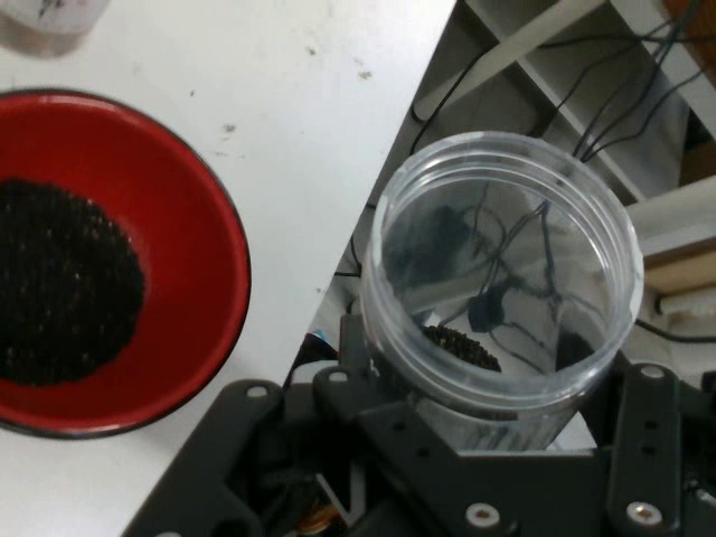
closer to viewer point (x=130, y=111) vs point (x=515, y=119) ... point (x=130, y=111)
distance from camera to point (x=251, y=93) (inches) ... 17.2
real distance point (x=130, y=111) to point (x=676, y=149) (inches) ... 54.2
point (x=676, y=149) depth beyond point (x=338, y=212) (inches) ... 38.8
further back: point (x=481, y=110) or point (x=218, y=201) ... point (x=481, y=110)
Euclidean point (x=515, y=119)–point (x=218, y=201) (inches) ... 49.5
